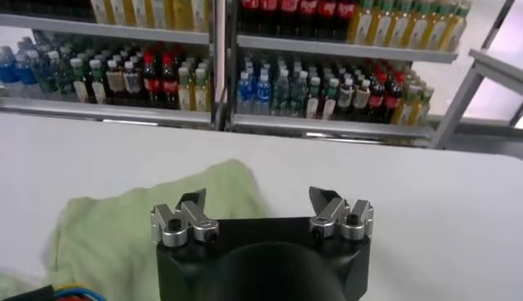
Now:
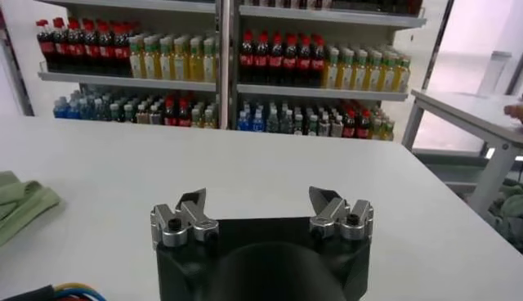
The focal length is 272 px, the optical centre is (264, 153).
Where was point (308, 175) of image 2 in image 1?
[414, 270]
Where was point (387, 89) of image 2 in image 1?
[433, 47]
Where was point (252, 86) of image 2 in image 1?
[257, 38]
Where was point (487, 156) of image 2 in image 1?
[517, 126]
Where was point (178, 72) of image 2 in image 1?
[157, 16]
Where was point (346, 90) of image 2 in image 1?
[379, 46]
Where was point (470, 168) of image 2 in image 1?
[495, 138]
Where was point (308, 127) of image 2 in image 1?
[326, 93]
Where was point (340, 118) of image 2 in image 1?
[367, 83]
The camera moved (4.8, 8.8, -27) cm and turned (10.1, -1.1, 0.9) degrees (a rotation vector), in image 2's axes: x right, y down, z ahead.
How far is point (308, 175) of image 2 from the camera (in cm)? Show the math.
Same point in image 1: (414, 270)
Lens distortion: small
Without the rotation = (414, 270) rotated by (-10.1, 1.1, -0.9) degrees = (439, 331)
Shift in y = 331 - 175 = 156 px
Pixels from centre = 331 - 153 = 178 px
Depth = (focal length * move down - pixels from centre * move ahead) / shift = (272 * 8.8 - 178 * (-27)) / 156 = (2393.6 - (-4806)) / 156 = 7199.6 / 156 = 46.2 cm
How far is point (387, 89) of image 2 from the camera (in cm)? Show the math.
Same point in image 1: (433, 47)
Lens distortion: small
Without the rotation = (433, 47) rotated by (-10.1, 1.1, -0.9) degrees = (430, 96)
Shift in x = 430 - 387 = 43 px
Pixels from centre = 430 - 264 = 166 px
Depth = (focal length * move right - pixels from centre * move ahead) / shift = (272 * 4.8 - 166 * (-27)) / 43 = (1305.6 - (-4482)) / 43 = 5787.6 / 43 = 134.6 cm
